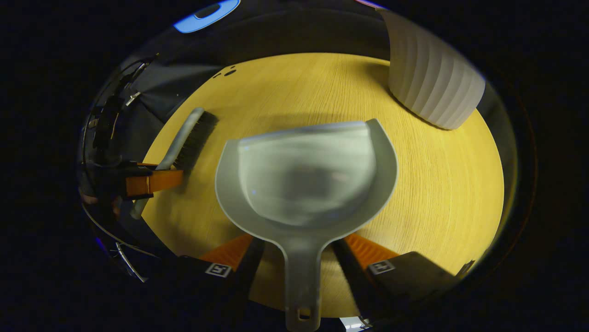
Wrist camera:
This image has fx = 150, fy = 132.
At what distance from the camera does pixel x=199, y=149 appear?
22.4 centimetres
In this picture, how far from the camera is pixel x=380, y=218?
11.9 centimetres
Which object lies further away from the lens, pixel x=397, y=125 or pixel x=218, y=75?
pixel x=218, y=75
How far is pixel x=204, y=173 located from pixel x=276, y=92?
20.8 centimetres
